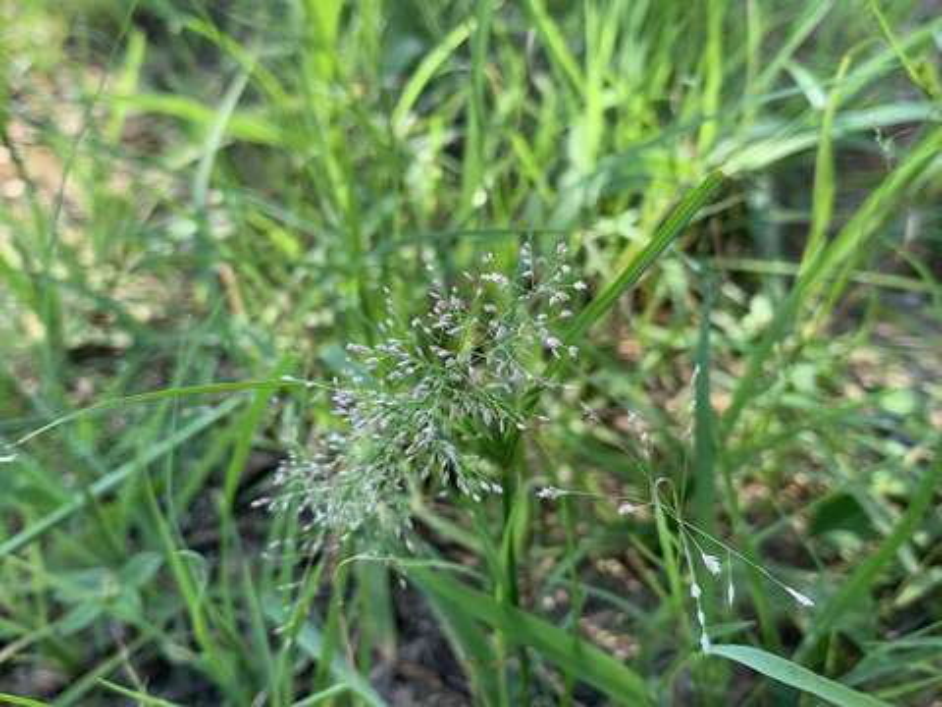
the clump of vegetation @ x=434, y=397 broader than 2 cm
(Y/N)
=> Y
please estimate depth for the green grass blade @ x=646, y=256
=> ~43.4 cm
Depth to the clump of vegetation @ x=434, y=397, please.
=> ~43.9 cm
